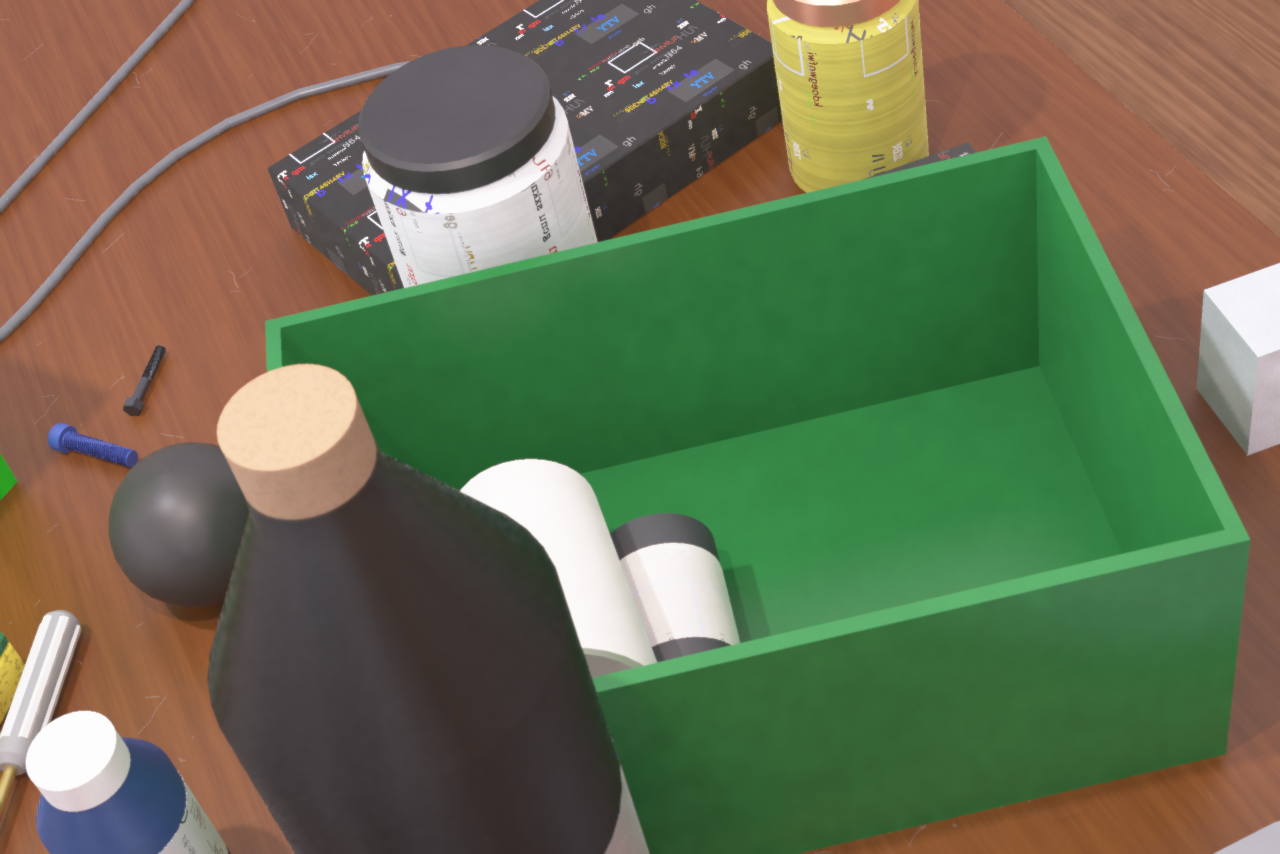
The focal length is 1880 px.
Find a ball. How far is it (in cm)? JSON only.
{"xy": [179, 524], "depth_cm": 72.7}
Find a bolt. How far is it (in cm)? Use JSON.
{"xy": [138, 395], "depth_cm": 85.9}
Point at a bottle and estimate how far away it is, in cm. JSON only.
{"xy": [112, 794], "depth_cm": 61.2}
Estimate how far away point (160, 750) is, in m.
0.641
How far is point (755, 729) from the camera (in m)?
0.595
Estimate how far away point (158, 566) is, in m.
0.732
